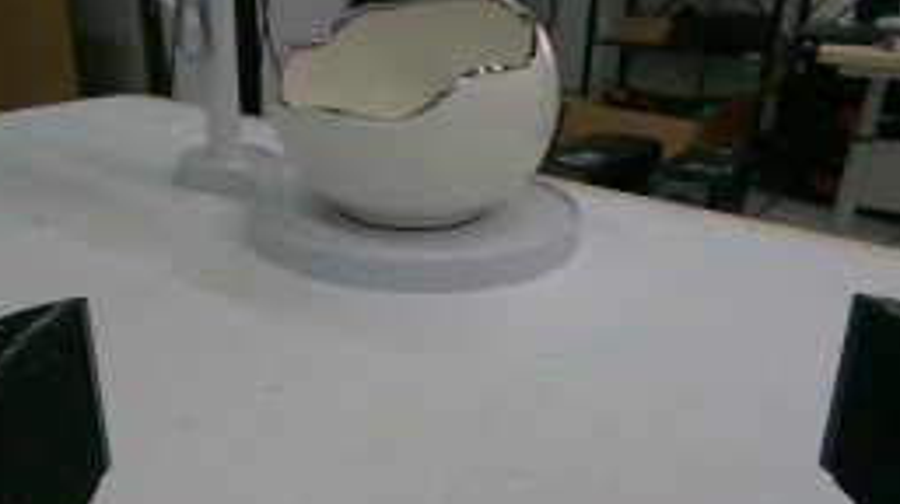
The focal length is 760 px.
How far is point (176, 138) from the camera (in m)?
0.57
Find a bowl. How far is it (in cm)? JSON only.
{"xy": [446, 152], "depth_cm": 30.9}
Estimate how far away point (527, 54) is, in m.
0.34
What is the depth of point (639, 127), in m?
1.93
